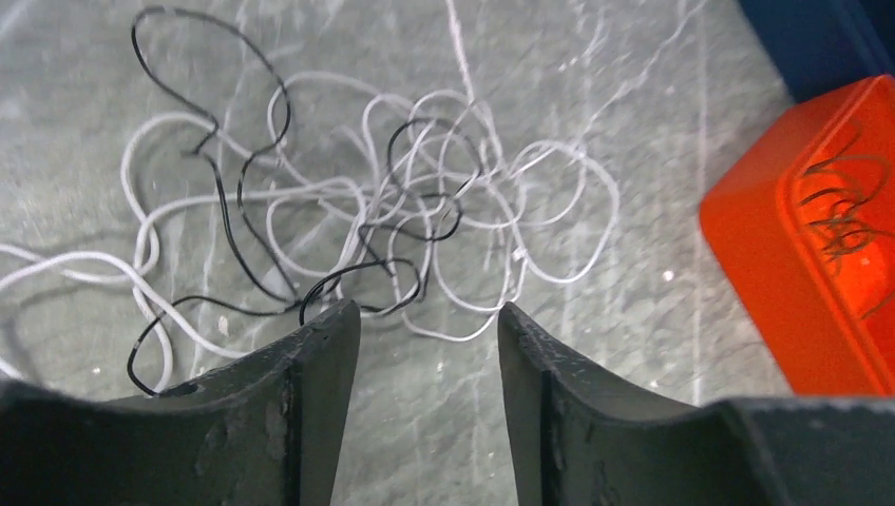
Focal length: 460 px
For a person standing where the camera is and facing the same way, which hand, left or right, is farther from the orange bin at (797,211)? Left
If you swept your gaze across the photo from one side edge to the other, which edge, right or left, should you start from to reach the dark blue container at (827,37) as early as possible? Right
